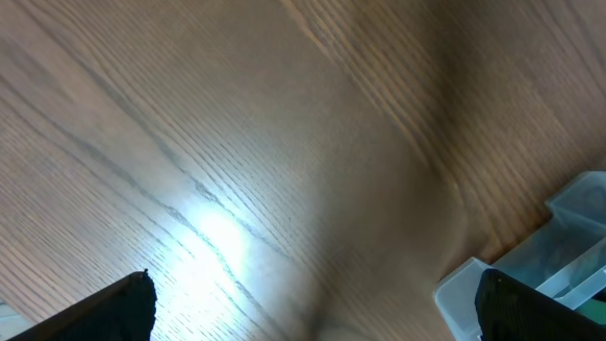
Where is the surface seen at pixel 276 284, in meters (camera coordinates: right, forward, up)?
(-0.031, 0.392, -0.131)

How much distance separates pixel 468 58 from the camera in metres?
0.358

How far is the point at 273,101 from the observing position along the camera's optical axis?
0.357m

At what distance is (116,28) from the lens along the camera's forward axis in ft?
1.117

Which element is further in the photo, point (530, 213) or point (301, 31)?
point (530, 213)

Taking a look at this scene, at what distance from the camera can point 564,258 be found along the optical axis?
1.215 ft

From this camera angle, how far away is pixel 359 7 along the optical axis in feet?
1.132

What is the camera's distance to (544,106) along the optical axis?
37.0 cm

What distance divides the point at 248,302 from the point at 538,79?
1.353 feet

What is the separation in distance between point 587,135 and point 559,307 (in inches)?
16.38

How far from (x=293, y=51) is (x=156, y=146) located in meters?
0.175

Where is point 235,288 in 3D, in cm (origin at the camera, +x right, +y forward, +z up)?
(-7.7, 39.1, -13.6)

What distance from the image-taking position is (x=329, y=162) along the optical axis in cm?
37.0

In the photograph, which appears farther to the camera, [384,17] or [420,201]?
[420,201]

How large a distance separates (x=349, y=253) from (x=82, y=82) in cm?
33.9

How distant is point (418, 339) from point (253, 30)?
0.404 metres

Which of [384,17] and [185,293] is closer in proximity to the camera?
[384,17]

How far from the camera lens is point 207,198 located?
37.2 centimetres

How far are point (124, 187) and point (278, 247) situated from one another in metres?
0.180

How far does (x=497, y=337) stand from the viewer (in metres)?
0.085

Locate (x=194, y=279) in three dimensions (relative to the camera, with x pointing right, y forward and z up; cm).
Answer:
(-12.4, 38.7, -12.5)
